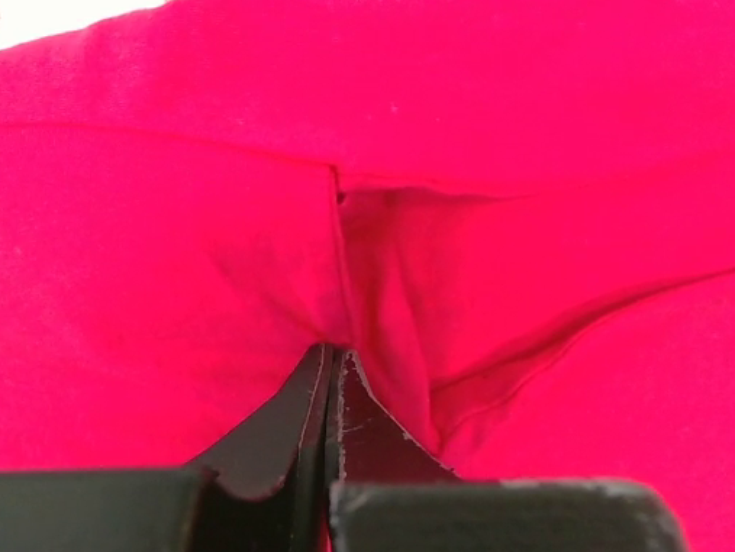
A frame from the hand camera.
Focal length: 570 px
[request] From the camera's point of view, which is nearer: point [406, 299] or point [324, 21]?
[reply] point [324, 21]
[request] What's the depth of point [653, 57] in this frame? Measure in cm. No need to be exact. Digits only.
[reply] 14
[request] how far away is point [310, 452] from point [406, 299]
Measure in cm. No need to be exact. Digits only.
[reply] 9
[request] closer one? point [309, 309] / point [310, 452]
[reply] point [310, 452]
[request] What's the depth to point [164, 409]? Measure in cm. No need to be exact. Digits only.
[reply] 18
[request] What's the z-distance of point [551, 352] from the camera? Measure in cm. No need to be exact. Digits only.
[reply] 17
